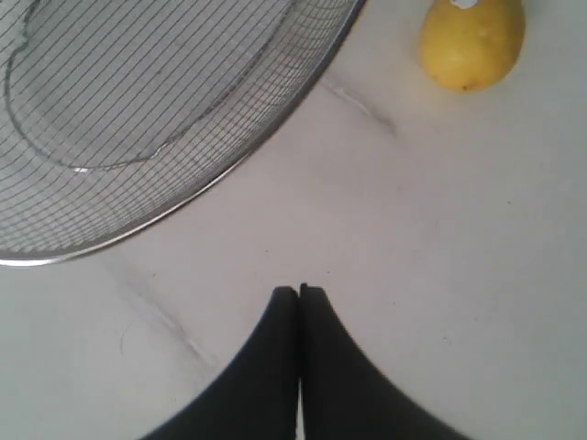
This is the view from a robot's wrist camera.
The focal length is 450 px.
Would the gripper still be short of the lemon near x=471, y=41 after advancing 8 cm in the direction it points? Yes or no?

yes

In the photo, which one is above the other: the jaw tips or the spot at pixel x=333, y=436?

In the photo, the jaw tips are above the spot at pixel x=333, y=436.

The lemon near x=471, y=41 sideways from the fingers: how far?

I'd say 9.1 cm right.

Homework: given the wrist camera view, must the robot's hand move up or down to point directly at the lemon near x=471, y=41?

Shift up.

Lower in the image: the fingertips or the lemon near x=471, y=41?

In the image, the fingertips appear lower than the lemon near x=471, y=41.

